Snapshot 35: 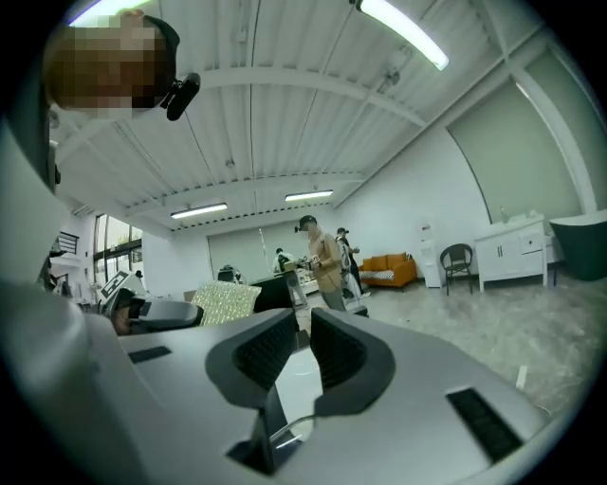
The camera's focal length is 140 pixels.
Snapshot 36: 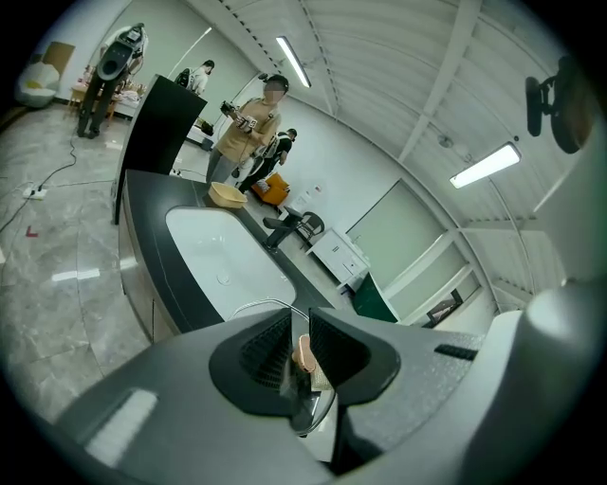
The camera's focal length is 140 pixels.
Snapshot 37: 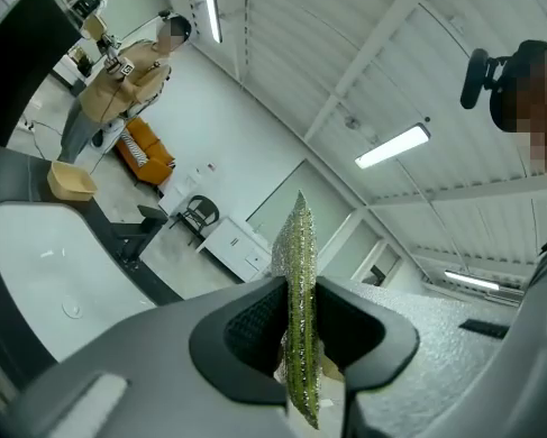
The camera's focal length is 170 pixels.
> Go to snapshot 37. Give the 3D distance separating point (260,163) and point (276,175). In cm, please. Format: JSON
{"result_cm": 42}
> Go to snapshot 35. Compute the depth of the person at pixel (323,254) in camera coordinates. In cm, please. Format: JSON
{"result_cm": 161}
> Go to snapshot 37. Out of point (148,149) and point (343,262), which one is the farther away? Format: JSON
{"result": "point (343,262)"}
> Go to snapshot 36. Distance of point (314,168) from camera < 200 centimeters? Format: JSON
{"result": false}
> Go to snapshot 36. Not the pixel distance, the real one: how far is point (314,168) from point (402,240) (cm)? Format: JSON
{"result_cm": 268}
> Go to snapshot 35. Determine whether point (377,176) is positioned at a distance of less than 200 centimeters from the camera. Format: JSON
{"result": false}
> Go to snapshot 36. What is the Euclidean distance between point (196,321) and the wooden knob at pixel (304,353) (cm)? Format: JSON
{"result_cm": 21}
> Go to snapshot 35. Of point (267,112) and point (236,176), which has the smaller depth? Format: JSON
{"result": "point (267,112)"}
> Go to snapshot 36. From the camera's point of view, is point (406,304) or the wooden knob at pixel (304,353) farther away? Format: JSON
{"result": "point (406,304)"}
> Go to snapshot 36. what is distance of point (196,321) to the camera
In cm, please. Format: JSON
{"result_cm": 20}
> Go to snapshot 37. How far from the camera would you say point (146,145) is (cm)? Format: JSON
{"result_cm": 270}
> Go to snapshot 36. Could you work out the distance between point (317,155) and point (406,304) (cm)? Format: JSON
{"result_cm": 425}
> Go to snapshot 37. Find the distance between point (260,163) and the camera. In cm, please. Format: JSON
{"result_cm": 329}
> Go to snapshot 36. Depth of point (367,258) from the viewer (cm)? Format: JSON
{"result_cm": 311}
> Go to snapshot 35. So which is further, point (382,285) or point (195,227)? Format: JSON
{"result": "point (195,227)"}
